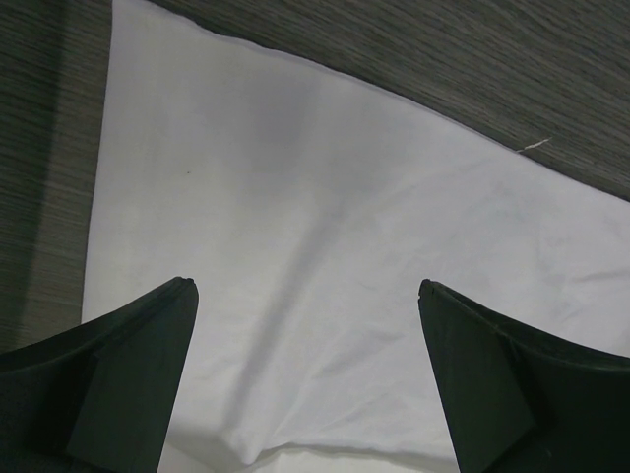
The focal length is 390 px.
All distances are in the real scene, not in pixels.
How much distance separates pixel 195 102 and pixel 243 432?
8.59 inches

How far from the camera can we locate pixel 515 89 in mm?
201

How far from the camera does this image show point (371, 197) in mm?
214

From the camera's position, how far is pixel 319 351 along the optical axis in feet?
0.829

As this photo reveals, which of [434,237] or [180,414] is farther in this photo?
[180,414]

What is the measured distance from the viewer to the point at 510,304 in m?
0.265

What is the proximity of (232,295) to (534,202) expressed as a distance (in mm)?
189

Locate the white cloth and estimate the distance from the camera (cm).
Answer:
[295,197], 20.6 cm

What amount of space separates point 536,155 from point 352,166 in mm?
109

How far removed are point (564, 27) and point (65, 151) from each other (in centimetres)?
25.0

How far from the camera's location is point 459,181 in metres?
0.218

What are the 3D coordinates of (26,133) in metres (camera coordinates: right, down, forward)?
(-0.130, -0.047, 0.172)

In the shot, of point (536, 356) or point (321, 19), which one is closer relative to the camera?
point (536, 356)

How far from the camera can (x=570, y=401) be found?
0.206ft

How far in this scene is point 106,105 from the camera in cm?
17.2

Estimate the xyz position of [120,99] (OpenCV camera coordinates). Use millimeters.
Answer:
(-88, -63, 172)

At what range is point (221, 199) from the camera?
20.0 centimetres

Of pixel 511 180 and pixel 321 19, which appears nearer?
pixel 321 19
